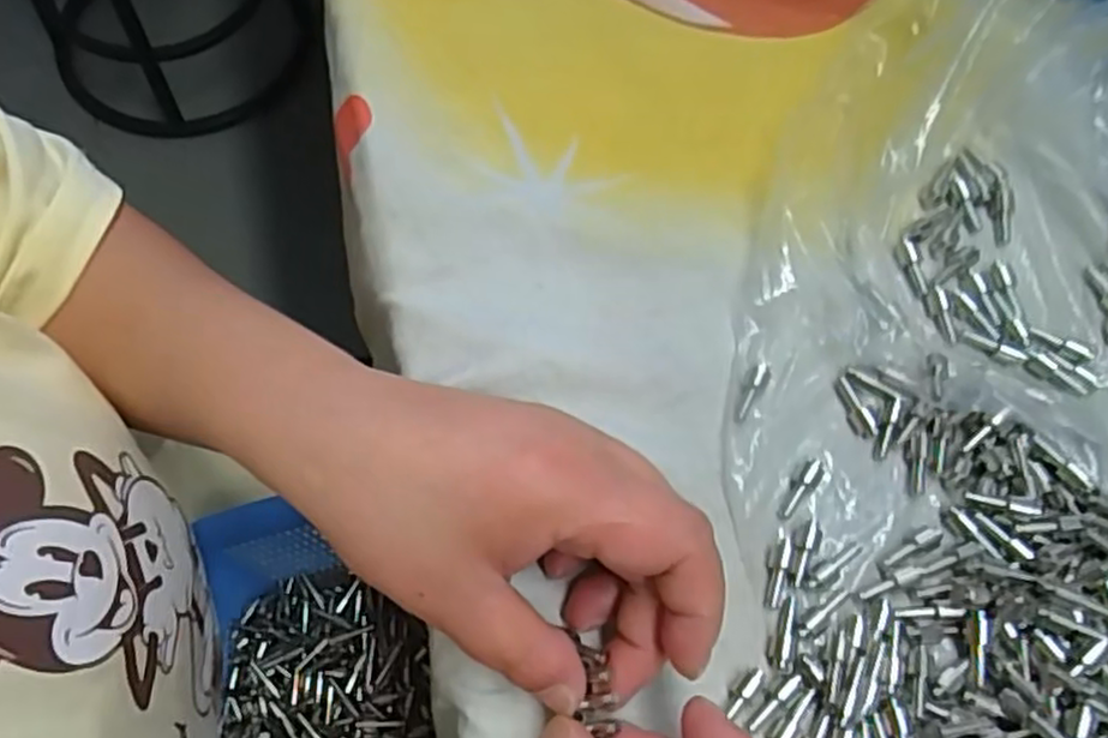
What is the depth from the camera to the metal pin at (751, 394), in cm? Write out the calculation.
Edges: (768, 365), (733, 420)
Real size across the view ≈ 2.2 cm
Size in the image = √((768 − 733)² + (420 − 365)²) = 65 px
Focal length ≈ 830 px
Depth = focal length × real size / size in the image = 830 × 2.2 / 65 = 28.1 cm
